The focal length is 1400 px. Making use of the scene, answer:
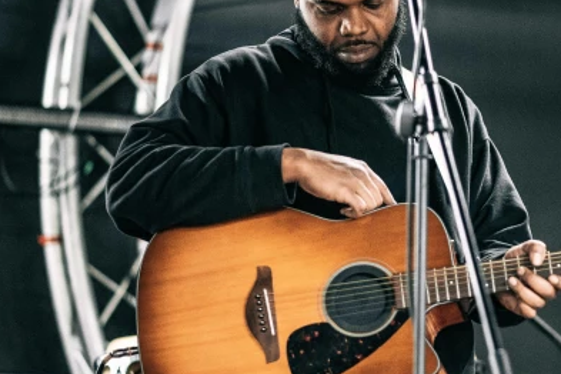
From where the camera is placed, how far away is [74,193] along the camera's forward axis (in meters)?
6.96

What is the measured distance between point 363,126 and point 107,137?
436cm

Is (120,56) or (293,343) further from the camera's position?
(120,56)

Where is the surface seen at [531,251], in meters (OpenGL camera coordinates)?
(0.56, -0.15, -3.10)

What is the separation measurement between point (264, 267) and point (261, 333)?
0.16 meters

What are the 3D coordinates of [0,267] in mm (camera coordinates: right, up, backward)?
(-1492, -430, -7641)

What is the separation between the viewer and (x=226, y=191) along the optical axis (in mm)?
3190

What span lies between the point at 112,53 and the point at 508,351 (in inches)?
109

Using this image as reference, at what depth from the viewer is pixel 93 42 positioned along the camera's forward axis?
7.90 m

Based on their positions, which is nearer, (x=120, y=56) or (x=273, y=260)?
(x=273, y=260)

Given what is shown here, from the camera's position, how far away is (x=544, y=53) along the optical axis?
819 centimetres

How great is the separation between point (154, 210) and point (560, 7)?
547cm

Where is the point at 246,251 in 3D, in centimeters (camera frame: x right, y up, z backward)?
(-8, -15, -332)

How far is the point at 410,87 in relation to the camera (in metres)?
3.18

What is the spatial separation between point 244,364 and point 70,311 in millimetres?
3903

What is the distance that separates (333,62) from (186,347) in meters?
0.75

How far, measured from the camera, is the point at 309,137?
331 centimetres

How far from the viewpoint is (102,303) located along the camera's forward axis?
25.2ft

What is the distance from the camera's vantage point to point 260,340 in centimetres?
324

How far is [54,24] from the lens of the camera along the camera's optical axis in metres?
7.72
